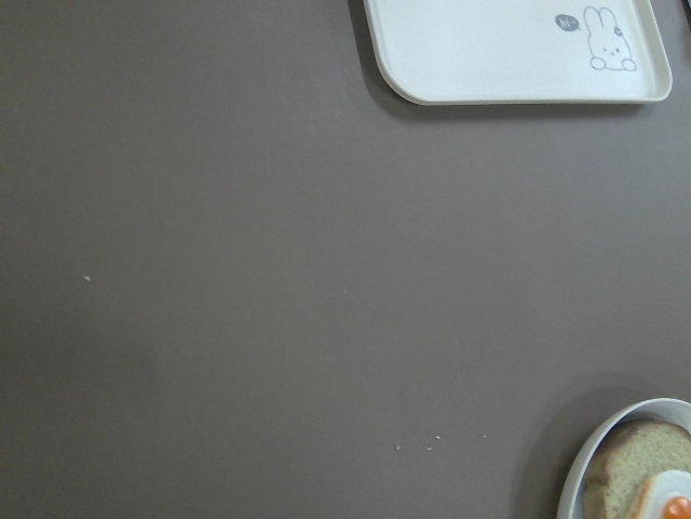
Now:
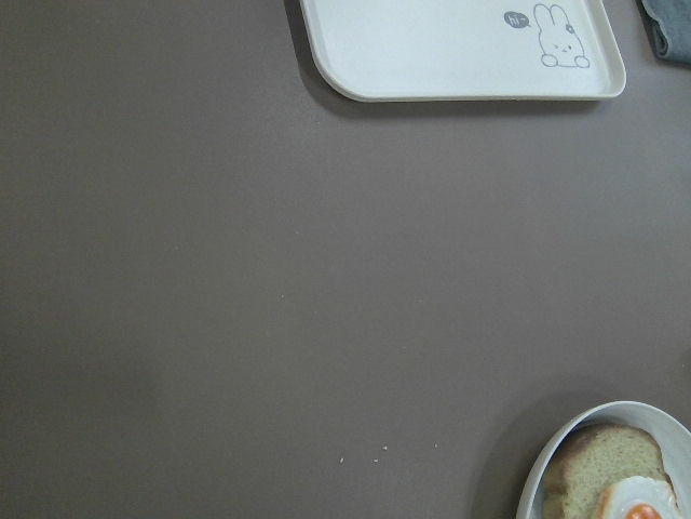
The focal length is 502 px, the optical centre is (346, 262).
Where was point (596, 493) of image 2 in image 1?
[635, 485]
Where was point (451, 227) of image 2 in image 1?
[502, 227]
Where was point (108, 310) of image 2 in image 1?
[191, 301]
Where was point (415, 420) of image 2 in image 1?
[466, 411]
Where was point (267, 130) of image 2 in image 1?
[332, 131]
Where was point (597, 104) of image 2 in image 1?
[643, 107]
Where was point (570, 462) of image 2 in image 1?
[612, 455]
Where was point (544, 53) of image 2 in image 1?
[593, 56]
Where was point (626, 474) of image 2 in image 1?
[664, 467]
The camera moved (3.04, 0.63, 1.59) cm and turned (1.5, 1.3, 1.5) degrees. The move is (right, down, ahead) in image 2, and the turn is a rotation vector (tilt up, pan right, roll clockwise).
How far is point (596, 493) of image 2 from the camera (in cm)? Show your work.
Same point in image 1: (635, 485)
Lens distortion: small
With the camera's turn undone = (635, 485) rotated by (-1.5, -1.3, -1.5) degrees = (629, 490)
Disparity in x = 629 − 596 = 33 px
Pixels from centre = 629 − 346 = 283 px
Depth = (focal length × move right − pixels from centre × move ahead) ÷ disparity = (502 × 3.04 − 283 × 1.59) ÷ 33 = (1526.08 − 449.97) ÷ 33 = 1076.11 ÷ 33 = 32.6 cm
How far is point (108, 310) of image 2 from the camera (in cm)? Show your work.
Same point in image 1: (191, 301)
Lens distortion: small
With the camera's turn undone = (191, 301) rotated by (-1.5, -1.3, -1.5) degrees = (179, 319)
Disparity in x = 179 − 108 = 71 px
Pixels from centre = 179 − 346 = -167 px
Depth = (focal length × move right − pixels from centre × move ahead) ÷ disparity = (502 × 3.04 − (-167) × 1.59) ÷ 71 = (1526.08 − (-265.53)) ÷ 71 = 1791.61 ÷ 71 = 25.2 cm
